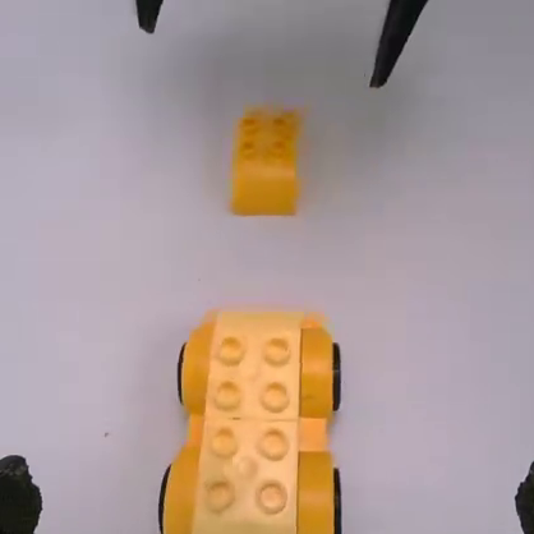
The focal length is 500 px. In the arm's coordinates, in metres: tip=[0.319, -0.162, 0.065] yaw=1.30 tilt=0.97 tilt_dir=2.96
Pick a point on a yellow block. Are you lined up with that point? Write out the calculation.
Yellow block: pixel (244, 528)
Spot straight below the gripper: (304, 523)
Gap right in the picture ≈ -0.017 m
Gap up in the picture ≈ -0.002 m
Picture right, in the arm's axes = (cos(yaw), sin(yaw)) = (cos(1.30), sin(1.30)) = (0.267, 0.964)
Picture up, in the arm's axes = (-sin(yaw), cos(yaw)) = (-0.964, 0.267)
Move = gap right * picture right + gap up * picture up = -0.017 * (0.267, 0.964) + (-0.002) * (-0.964, 0.267) = (-0.003, -0.017) m
New position = tip + move = (0.319, -0.162) + (-0.003, -0.017) = (0.316, -0.179) m
Length of the move = sqrt((-0.003)^2 + (-0.017)^2) = 0.017 m
Lined up (within 0.02 m)? 0.017 < 0.02, so yes
